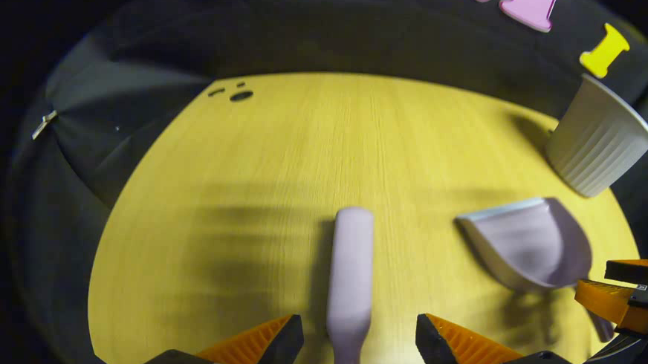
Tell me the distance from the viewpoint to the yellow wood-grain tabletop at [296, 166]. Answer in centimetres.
33.3 centimetres, roughly.
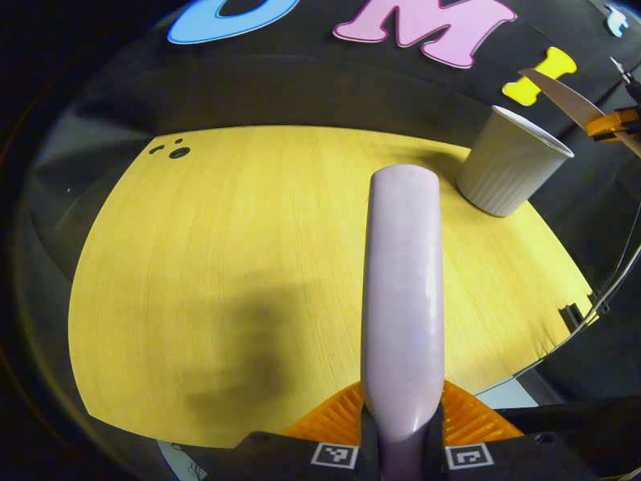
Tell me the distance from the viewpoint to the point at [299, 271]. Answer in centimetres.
34.7 centimetres, roughly.
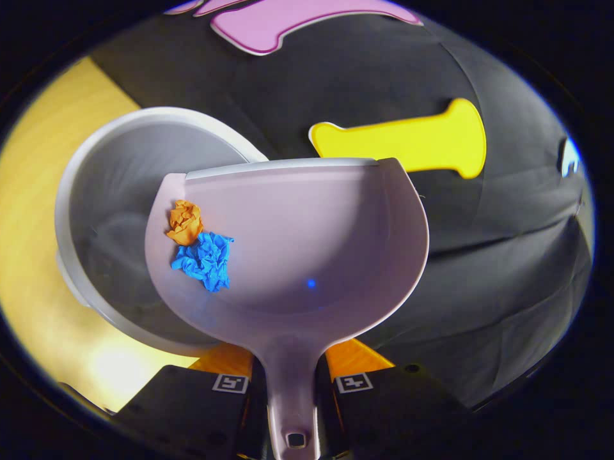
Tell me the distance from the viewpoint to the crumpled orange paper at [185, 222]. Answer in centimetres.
14.4 centimetres, roughly.
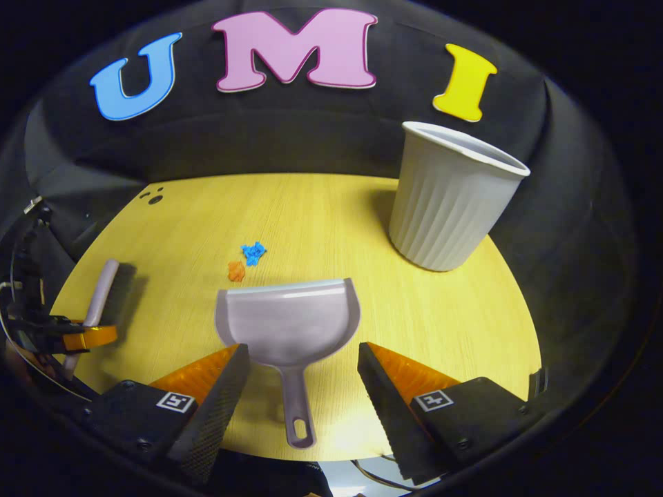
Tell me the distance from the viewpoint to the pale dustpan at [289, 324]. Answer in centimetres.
29.6 centimetres, roughly.
